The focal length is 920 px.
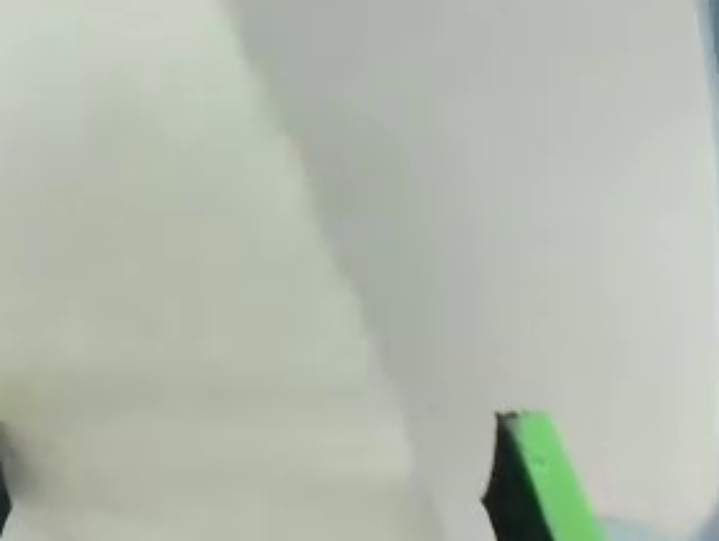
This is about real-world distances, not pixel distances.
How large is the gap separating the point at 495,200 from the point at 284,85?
10.4 centimetres

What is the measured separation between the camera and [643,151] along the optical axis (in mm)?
398

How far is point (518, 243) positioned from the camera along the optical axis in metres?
0.372

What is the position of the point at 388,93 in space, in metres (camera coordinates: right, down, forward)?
(0.011, -0.062, 0.324)

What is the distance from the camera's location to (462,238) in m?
0.356

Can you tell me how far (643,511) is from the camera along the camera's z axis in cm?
47.2

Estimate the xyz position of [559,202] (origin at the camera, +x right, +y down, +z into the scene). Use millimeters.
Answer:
(84, -27, 378)

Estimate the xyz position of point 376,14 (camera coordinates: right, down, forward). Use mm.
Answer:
(7, -89, 313)

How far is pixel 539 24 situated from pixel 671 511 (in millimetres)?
288

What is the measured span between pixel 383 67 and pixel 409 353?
4.35 inches

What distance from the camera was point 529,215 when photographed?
0.371m

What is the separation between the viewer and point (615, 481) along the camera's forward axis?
0.452 m

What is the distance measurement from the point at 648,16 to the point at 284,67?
0.179 meters

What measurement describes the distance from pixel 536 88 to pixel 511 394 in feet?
0.423

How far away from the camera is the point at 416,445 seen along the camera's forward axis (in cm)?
37.4

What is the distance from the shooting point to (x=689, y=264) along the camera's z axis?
0.434 meters

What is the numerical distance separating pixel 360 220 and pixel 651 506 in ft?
0.853

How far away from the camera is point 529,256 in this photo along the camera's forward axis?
377mm
